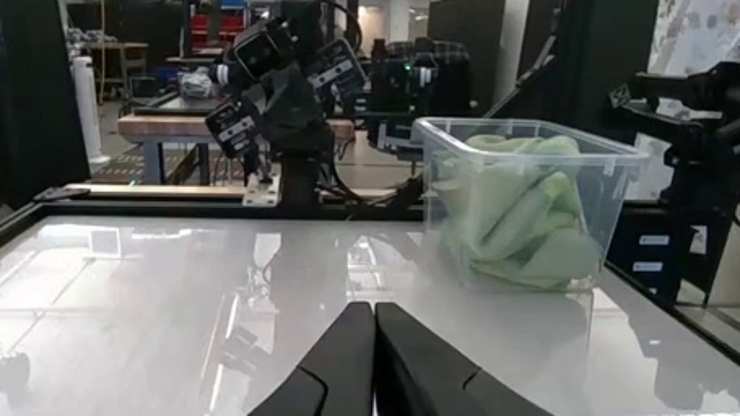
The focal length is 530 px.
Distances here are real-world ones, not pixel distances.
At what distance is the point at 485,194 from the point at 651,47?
301.5cm

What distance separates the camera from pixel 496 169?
1.699 feet

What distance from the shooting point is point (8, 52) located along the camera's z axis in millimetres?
2949

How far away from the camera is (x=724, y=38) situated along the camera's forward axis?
2470 mm

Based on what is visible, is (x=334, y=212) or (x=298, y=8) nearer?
(x=298, y=8)

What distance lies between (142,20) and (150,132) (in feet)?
12.56

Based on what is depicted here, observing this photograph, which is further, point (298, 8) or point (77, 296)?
point (298, 8)

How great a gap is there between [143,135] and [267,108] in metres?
1.38

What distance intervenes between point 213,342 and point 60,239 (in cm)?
33.7

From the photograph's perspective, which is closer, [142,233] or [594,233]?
[594,233]

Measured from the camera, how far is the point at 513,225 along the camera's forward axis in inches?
21.65

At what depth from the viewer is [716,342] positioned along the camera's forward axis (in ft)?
1.58

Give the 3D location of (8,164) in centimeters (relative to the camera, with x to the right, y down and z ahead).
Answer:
(-225.8, -27.3, 311.8)

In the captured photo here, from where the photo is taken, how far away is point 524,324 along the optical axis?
50.9 centimetres

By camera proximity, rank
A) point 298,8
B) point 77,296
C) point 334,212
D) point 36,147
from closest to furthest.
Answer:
point 77,296 → point 298,8 → point 334,212 → point 36,147

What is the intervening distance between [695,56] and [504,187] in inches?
103.78

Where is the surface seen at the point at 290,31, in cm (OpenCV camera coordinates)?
(-9.3, -20.2, 61.1)

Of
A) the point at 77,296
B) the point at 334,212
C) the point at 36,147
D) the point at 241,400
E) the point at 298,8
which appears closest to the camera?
the point at 241,400

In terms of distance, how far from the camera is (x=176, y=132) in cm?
178.1

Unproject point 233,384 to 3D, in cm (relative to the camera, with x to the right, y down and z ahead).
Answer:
(-10.5, 13.5, 38.8)

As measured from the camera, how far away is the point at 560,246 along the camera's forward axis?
0.57 meters

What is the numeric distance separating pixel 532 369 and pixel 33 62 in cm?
357.5

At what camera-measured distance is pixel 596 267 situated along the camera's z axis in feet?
1.93
